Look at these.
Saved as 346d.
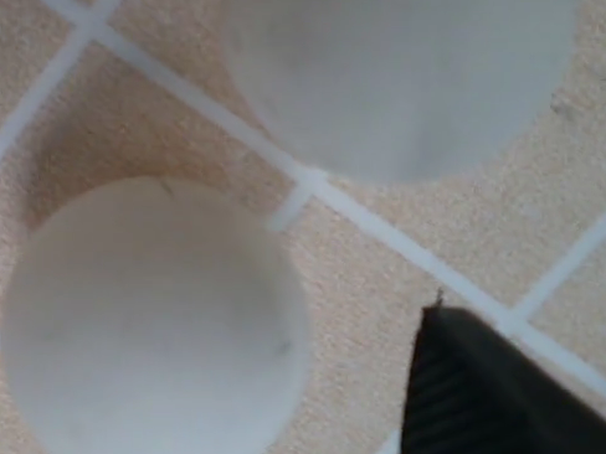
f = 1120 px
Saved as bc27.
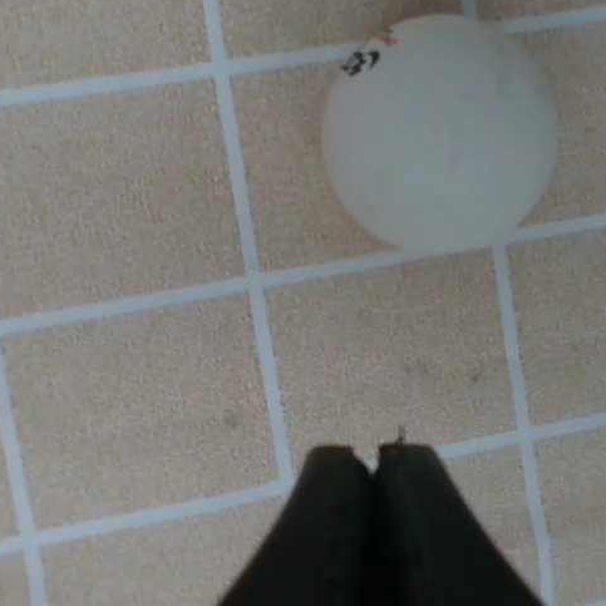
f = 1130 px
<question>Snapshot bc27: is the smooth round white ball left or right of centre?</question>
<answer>right</answer>
